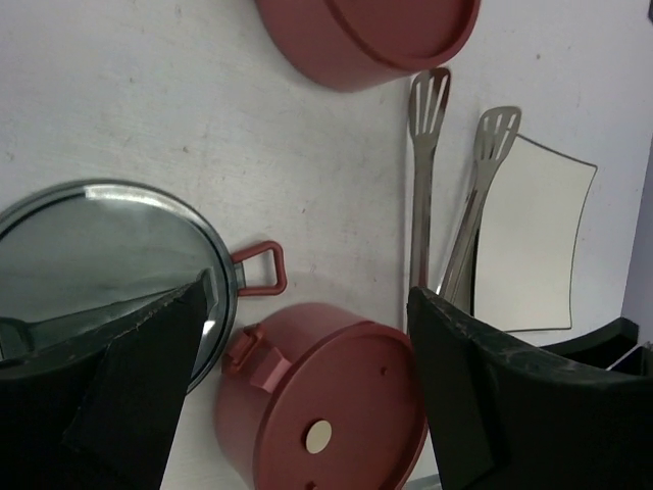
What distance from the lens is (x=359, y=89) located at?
30.2 cm

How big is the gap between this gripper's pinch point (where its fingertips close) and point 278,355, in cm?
9.9

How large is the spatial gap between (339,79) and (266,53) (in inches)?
2.05

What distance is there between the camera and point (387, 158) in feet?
1.12

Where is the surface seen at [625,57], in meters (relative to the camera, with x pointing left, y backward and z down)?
(-0.451, -0.583, -0.281)

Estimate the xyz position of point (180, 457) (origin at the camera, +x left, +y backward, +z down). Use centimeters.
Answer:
(9.4, -26.8, 14.1)

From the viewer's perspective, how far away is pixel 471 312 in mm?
404

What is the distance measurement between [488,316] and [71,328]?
38.4 centimetres

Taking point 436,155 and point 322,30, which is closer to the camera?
point 322,30

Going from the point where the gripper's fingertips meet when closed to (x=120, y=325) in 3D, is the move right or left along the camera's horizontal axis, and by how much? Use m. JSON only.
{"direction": "left", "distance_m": 0.046}

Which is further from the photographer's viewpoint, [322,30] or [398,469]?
[398,469]

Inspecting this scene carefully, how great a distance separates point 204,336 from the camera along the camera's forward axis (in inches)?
10.20

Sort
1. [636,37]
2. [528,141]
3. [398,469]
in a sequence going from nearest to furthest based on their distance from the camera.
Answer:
[398,469], [528,141], [636,37]

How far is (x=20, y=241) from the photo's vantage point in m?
0.21

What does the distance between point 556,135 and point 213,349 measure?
1.582 ft

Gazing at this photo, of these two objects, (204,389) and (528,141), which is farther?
(528,141)

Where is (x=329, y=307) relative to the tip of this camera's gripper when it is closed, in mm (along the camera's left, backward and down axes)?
(-13, -156, 28)

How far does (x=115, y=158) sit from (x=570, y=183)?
0.51m

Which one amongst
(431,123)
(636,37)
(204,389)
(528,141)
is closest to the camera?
(204,389)

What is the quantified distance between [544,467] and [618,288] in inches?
29.90

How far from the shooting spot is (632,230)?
667mm

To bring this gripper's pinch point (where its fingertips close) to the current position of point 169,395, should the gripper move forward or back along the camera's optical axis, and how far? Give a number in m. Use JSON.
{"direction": "back", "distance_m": 0.033}

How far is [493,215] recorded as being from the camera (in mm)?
416

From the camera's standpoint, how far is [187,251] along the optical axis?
9.98 inches

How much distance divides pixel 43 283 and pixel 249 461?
151 mm

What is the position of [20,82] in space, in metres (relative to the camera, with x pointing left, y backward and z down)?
(0.150, -0.200, -0.084)

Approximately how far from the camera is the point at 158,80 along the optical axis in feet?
0.77
